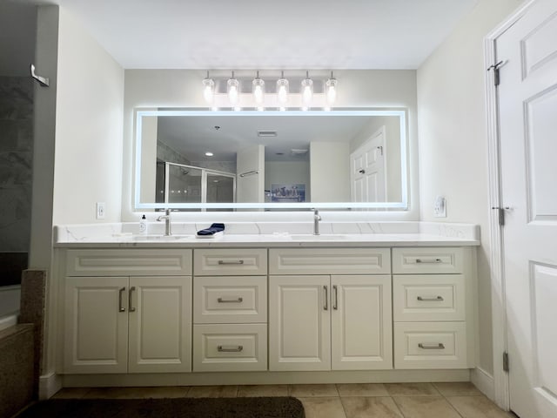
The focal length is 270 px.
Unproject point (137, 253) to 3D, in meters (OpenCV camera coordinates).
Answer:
(-0.81, 0.26, 1.58)

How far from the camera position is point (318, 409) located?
4.61 ft

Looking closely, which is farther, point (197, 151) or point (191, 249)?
point (197, 151)

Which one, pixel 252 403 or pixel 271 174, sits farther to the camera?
pixel 271 174

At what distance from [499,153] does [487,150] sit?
0.20 ft

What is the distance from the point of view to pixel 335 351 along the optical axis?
157 cm

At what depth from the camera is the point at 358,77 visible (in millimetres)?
2215

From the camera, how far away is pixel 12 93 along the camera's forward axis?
2.23 meters

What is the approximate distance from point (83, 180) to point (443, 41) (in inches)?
101

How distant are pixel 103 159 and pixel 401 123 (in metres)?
2.30

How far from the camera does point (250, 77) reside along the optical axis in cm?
221

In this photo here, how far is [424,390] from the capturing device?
1.56 metres

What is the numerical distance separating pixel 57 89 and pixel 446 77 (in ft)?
7.93

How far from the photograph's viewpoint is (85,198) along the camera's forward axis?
179cm

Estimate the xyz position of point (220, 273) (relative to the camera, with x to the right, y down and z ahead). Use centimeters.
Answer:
(-33, 37, 158)

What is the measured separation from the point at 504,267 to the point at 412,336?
23.9 inches

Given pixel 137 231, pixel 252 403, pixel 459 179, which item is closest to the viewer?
pixel 252 403

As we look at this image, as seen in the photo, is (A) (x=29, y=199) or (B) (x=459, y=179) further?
(A) (x=29, y=199)

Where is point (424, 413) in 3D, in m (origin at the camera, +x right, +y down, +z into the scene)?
(0.73, 1.03, 1.38)

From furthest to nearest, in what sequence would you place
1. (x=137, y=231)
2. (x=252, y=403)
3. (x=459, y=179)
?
(x=137, y=231), (x=459, y=179), (x=252, y=403)

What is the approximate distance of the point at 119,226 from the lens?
82.6 inches

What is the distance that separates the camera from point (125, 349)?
1.55 meters

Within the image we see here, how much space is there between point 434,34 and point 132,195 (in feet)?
8.08
